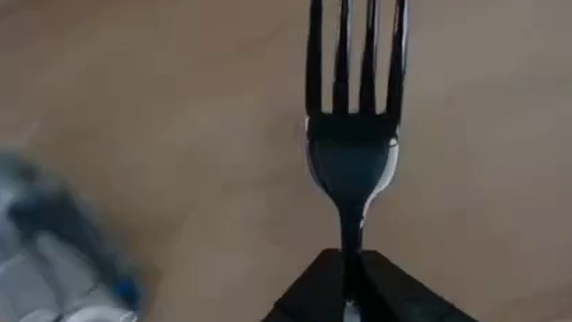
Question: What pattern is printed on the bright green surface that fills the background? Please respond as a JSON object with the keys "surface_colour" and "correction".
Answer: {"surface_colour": "light brown", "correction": "The background surface is light brown rather than bright green, and no printed pattern is visible on it."}

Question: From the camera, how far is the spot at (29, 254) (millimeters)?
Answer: 120mm

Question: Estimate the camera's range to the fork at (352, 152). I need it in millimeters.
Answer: 103mm

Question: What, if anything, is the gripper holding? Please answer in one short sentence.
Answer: The gripper is holding a metal fork.

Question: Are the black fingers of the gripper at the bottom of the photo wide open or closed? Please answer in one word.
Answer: Closed

